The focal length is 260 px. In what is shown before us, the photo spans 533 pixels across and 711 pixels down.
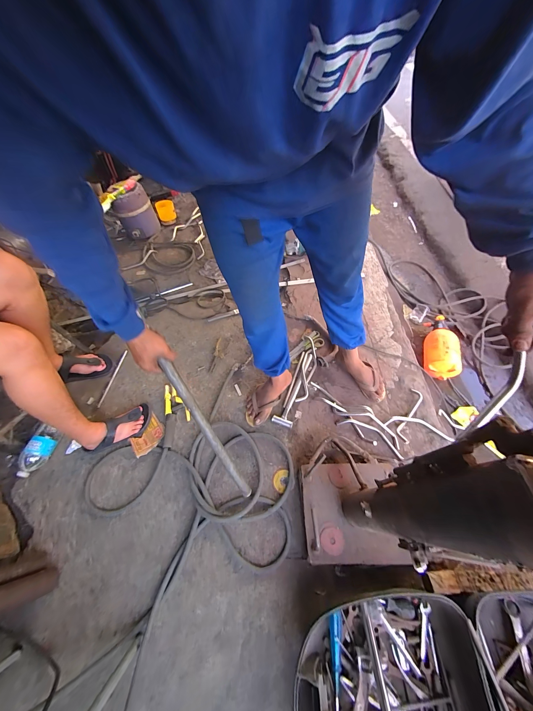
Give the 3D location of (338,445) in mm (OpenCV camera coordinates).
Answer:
(227, 284, 824)

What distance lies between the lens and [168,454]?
0.88 m

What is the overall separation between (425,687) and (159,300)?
1.51m

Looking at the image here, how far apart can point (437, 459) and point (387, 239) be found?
1.68m

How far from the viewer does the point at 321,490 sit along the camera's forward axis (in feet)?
2.50

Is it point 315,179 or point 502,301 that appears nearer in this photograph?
point 315,179

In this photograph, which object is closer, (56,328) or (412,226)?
(56,328)

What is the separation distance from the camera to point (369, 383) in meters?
0.95

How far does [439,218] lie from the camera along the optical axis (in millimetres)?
1606

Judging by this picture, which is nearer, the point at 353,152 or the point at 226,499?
the point at 353,152

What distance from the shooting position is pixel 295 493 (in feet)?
2.61

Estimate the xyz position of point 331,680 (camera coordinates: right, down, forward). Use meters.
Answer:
(0.138, 0.689, 0.550)

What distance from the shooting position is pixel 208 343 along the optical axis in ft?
3.80

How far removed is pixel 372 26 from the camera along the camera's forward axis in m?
0.17

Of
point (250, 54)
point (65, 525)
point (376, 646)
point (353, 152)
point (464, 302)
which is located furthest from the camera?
point (464, 302)

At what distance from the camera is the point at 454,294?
1.41m

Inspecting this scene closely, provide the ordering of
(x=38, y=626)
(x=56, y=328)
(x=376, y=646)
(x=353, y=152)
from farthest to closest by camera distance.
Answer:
(x=56, y=328), (x=38, y=626), (x=376, y=646), (x=353, y=152)

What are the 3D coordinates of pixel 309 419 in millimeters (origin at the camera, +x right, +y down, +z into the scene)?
(157, 236, 949)

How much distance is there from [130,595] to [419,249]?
6.717 ft

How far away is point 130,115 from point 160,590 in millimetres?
936

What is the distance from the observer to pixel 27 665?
1.955ft

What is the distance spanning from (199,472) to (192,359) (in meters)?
0.46

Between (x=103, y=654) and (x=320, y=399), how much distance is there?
0.86 metres
